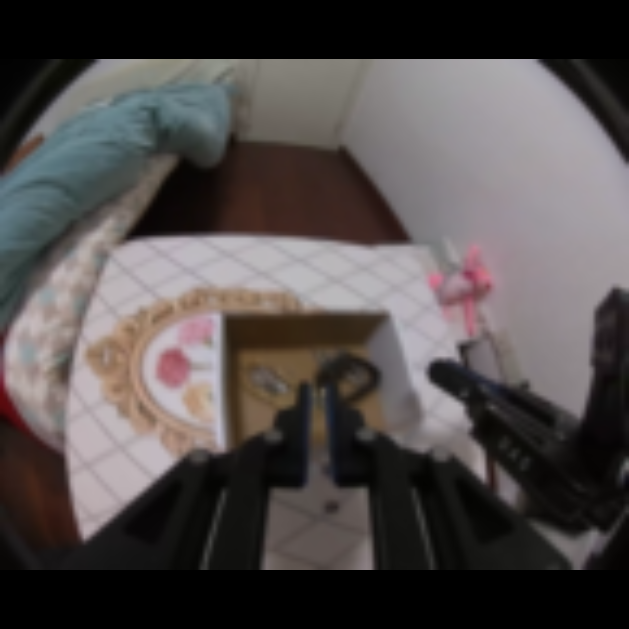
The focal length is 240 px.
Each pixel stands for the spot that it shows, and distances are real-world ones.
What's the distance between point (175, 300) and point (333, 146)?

224.5 cm

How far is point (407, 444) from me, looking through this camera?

25.7 cm

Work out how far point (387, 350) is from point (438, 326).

16.3 cm

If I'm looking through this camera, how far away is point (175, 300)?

27.3 cm

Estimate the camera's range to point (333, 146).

178.1 cm

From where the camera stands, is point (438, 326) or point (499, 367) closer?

Point (438, 326)

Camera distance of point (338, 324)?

25.5 cm

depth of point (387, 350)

26.3 cm

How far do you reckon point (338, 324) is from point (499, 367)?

78.3 cm

